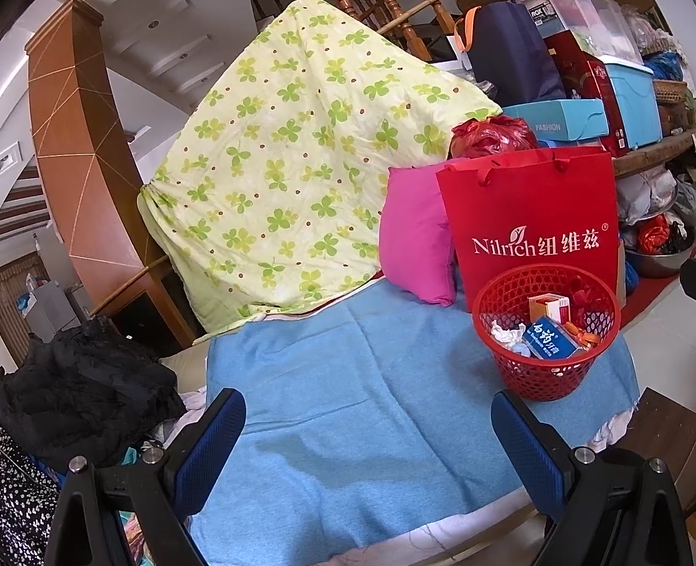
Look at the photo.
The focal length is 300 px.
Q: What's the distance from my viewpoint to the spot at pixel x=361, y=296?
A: Around 1.009 metres.
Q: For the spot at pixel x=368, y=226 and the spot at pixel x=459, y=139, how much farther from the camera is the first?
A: The spot at pixel x=368, y=226 is farther by 0.558 metres.
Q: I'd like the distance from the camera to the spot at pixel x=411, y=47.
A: About 1.186 metres from the camera.
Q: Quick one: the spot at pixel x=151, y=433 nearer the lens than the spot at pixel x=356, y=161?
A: Yes
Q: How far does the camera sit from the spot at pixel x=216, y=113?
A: It's about 1.110 metres away.
